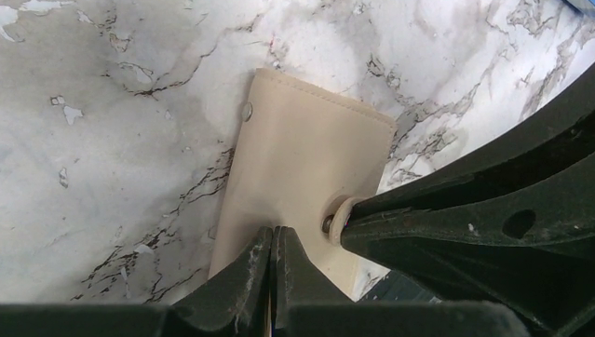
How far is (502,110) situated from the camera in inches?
12.07

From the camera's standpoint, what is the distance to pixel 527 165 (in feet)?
0.390

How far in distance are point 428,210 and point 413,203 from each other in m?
0.016

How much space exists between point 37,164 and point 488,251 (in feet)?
0.443

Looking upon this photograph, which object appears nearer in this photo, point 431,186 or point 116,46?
point 116,46

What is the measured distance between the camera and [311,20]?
0.537ft

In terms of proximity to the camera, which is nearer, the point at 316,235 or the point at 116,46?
the point at 116,46

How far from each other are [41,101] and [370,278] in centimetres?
18.6

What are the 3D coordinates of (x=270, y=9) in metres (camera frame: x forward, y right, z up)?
(0.150, -0.010, 0.058)

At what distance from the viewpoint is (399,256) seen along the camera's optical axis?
150 millimetres

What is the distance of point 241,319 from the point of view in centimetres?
6.7

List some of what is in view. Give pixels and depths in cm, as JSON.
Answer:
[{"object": "little snap", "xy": [247, 113], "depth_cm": 14.2}]

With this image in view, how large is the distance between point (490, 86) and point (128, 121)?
0.824 feet

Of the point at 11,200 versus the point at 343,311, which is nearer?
the point at 343,311

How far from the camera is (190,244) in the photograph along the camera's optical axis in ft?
0.478

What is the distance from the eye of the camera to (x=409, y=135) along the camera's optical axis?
0.228m

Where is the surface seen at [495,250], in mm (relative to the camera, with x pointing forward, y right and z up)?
(124, 62, -26)

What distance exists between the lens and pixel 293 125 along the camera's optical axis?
0.474ft
